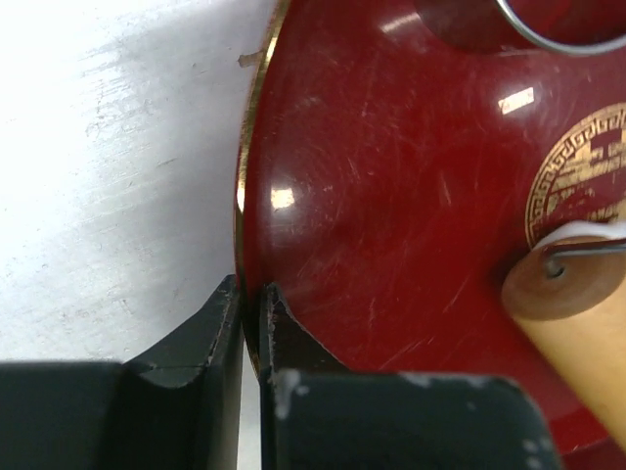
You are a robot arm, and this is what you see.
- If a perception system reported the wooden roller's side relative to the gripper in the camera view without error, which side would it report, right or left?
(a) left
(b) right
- b
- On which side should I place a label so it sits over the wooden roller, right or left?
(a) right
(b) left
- a
